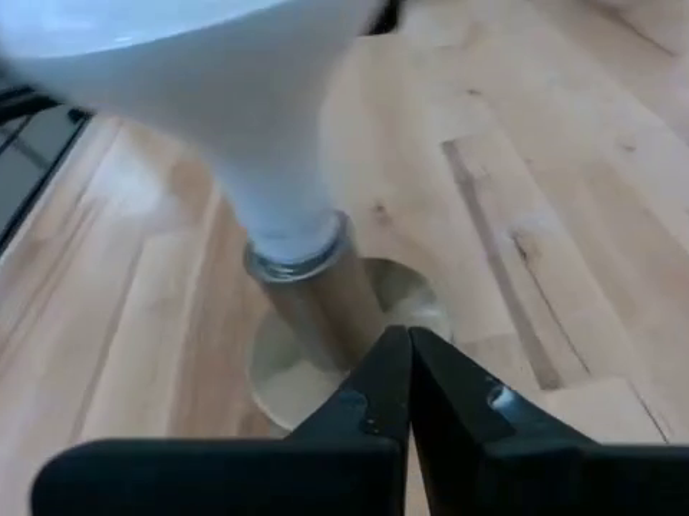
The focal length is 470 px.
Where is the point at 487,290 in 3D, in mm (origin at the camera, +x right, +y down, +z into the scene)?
(70, 16, 228)

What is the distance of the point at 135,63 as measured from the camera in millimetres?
84

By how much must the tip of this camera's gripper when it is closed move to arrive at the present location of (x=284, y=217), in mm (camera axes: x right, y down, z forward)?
(-33, -32, 36)

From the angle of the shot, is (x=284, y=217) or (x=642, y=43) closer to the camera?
(x=284, y=217)

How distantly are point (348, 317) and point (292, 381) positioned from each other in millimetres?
59

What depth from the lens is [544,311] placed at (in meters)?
0.210

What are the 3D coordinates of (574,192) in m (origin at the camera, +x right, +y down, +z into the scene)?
(0.129, -0.037, 0.256)

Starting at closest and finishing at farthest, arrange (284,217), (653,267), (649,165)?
(284,217), (653,267), (649,165)

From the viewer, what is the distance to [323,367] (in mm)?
210

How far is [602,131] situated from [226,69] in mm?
273

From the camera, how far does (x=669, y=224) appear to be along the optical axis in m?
0.224

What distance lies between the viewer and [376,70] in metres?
0.427

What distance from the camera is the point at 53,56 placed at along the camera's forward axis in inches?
3.40

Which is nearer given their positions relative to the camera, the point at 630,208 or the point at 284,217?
the point at 284,217

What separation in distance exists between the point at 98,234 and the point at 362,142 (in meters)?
0.213

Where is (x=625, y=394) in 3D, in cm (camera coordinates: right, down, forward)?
(10.9, 5.3, 17.5)

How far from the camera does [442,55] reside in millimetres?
413

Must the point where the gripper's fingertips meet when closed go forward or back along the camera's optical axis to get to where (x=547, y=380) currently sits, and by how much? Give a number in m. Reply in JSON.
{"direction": "forward", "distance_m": 0.080}

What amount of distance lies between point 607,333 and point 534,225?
7.4 centimetres

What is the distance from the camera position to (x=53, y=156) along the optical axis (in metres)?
0.503

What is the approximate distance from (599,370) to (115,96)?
7.49 inches

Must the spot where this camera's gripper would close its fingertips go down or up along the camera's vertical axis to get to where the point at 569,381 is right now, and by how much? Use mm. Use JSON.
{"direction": "down", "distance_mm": 31}

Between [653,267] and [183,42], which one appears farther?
[653,267]

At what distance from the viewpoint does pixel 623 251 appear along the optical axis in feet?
0.724

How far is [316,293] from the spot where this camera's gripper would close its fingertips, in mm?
64

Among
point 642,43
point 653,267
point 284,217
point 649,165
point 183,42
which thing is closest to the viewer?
point 183,42

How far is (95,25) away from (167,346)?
0.208 metres
